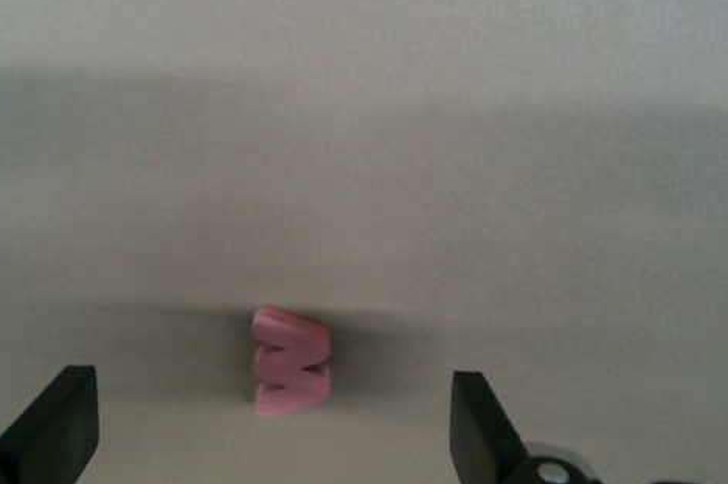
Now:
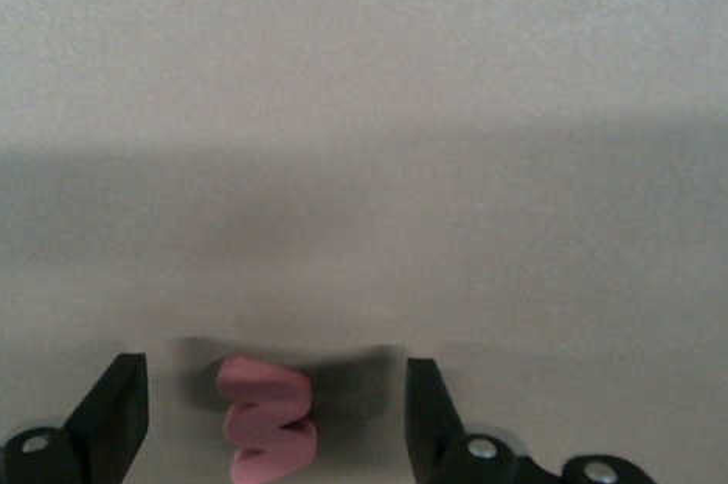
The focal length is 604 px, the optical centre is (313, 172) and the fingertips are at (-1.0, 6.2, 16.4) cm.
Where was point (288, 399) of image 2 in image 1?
[310, 346]
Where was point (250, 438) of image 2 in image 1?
[274, 375]
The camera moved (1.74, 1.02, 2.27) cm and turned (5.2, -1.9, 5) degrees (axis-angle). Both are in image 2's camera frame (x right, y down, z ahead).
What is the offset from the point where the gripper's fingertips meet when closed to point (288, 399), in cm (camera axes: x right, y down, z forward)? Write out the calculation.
In image 1: (310, 346)
Lens distortion: small
Corrected for the turn = (310, 346) rotated by (-5.2, 1.9, -5) degrees = (348, 406)
Shift in x = 348 − 288 = 60 px
Pixels from centre = 348 − 313 = 35 px
Depth = (focal length × move right − pixels from centre × move ahead) / shift = (604 × 1.74 − 35 × 2.27) / 60 = (1050.96 − 79.45) / 60 = 971.51 / 60 = 16.2 cm
Right of the camera = (x − centre x) × depth / focal length = (288 − 313) × 16.2 / 604 = -0.7 cm
Down from the camera = (y − centre y) × depth / focal length = (399 − 172) × 16.2 / 604 = 6.1 cm
From the fingertips = (right, down, depth) − fingertips = (-0.7, 6.1, 16.2) − (-1.0, 6.2, 16.4) = (0.3, -0.1, -0.2) cm
Is that point where the fingertips would close? yes
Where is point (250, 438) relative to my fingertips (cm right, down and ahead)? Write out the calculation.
In image 1: (274, 375)
Lens distortion: small
Corrected for the turn = (274, 375) rotated by (-5.2, 1.9, -5) degrees = (314, 440)
Shift in x = 314 − 250 = 64 px
Pixels from centre = 314 − 313 = 1 px
Depth = (focal length × move right − pixels from centre × move ahead) / shift = (604 × 1.74 − 1 × 2.27) / 64 = (1050.96 − 2.27) / 64 = 1048.69 / 64 = 16.4 cm
Right of the camera = (x − centre x) × depth / focal length = (250 − 313) × 16.4 / 604 = -1.7 cm
Down from the camera = (y − centre y) × depth / focal length = (438 − 172) × 16.4 / 604 = 7.2 cm
From the fingertips = (right, down, depth) − fingertips = (-1.7, 7.2, 16.4) − (-1.0, 6.2, 16.4) = (-0.7, 1.0, 0.0) cm
Is that point where the fingertips would close? maybe
